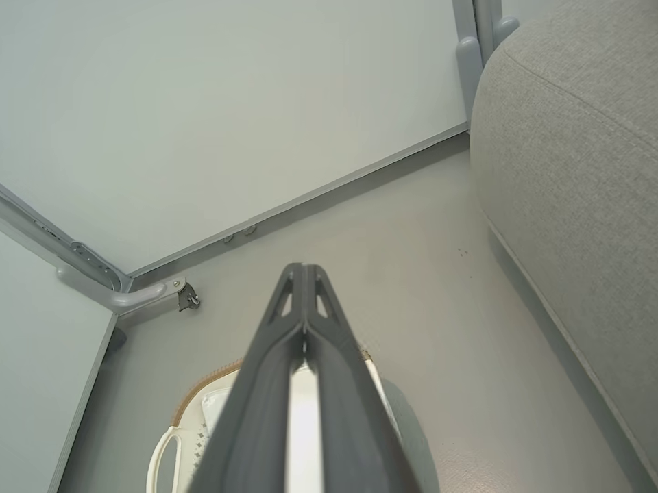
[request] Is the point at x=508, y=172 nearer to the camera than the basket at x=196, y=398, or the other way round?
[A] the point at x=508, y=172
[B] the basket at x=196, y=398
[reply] A
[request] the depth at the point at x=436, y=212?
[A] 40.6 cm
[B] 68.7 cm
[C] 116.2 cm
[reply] B
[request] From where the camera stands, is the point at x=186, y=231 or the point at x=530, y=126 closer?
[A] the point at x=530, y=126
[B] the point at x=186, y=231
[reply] A
